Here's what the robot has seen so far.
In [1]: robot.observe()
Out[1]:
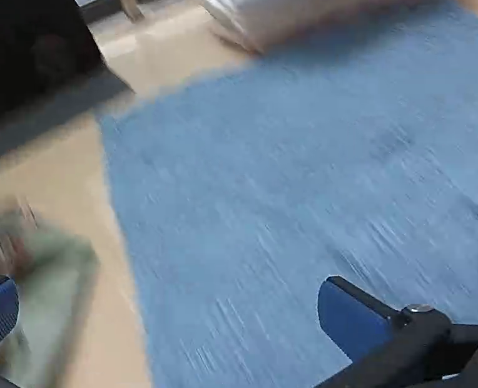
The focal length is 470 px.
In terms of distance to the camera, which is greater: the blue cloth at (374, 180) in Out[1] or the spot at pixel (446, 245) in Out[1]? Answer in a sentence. That would be the blue cloth at (374, 180) in Out[1].
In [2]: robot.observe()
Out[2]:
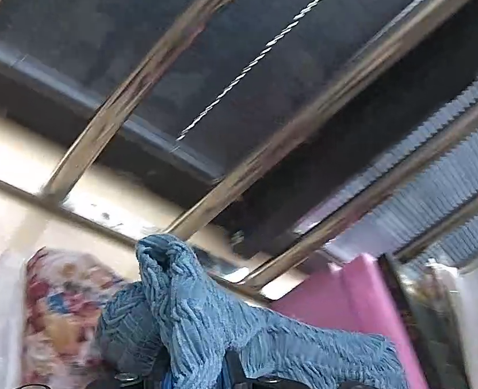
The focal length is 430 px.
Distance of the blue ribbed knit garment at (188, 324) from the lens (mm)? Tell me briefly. 128 millimeters.
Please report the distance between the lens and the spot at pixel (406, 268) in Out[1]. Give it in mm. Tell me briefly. Roughly 228 millimeters.
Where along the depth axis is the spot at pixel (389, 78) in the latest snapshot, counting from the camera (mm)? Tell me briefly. 432 millimeters.
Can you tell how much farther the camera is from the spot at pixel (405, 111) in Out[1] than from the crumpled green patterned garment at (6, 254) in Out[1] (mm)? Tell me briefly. Something like 58 millimeters.
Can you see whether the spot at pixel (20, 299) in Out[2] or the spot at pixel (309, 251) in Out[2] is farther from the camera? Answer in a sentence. The spot at pixel (309, 251) in Out[2] is further.
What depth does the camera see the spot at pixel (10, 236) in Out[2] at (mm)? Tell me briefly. Roughly 301 millimeters.
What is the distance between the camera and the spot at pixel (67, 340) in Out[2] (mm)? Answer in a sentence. It's about 163 millimeters away.
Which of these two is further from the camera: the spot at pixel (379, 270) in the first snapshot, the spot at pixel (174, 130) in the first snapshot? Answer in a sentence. The farther one is the spot at pixel (174, 130) in the first snapshot.
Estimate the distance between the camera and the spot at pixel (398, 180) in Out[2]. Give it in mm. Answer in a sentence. That's 422 millimeters.
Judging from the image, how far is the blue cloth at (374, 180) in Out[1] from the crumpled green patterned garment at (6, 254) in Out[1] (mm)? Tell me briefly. 240 millimeters
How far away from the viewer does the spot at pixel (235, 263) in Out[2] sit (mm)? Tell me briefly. 511 millimeters.
